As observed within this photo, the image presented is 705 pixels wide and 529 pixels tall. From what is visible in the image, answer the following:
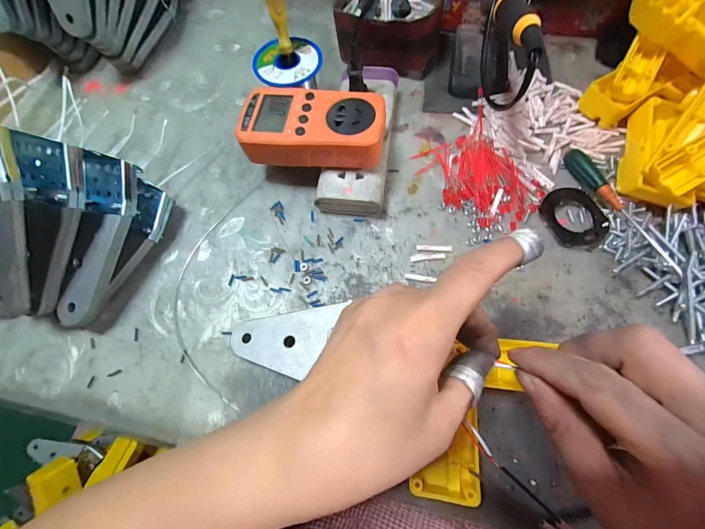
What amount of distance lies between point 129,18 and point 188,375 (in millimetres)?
405

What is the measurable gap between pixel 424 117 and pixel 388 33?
96 mm

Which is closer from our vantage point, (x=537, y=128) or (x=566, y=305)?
(x=566, y=305)

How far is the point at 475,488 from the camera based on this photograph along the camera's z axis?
0.616ft

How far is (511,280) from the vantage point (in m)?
0.267

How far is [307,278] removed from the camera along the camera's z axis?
272 millimetres

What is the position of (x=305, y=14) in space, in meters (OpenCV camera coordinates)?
(-0.064, -0.339, 0.410)

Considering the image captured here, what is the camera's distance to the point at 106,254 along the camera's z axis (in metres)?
0.240

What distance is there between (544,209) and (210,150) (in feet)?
1.136

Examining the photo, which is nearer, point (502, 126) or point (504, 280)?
point (504, 280)

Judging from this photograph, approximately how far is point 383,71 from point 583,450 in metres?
0.361

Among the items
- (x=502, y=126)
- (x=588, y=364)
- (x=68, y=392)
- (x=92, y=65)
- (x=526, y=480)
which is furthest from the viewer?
(x=92, y=65)

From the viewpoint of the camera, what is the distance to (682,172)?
0.254 meters

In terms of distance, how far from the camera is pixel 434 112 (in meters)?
0.340

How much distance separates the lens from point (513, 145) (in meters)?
0.313

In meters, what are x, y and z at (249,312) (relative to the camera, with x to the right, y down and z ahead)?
(-0.090, 0.042, 0.263)

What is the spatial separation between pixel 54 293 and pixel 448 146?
378mm

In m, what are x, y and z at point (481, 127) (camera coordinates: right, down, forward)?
(0.138, -0.147, 0.323)

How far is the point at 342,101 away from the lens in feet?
0.869

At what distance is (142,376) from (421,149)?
13.15 inches

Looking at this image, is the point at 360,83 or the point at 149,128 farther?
the point at 149,128

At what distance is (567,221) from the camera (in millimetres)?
286

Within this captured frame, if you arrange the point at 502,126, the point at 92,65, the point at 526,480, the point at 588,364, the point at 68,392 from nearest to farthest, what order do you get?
the point at 588,364 → the point at 526,480 → the point at 68,392 → the point at 502,126 → the point at 92,65
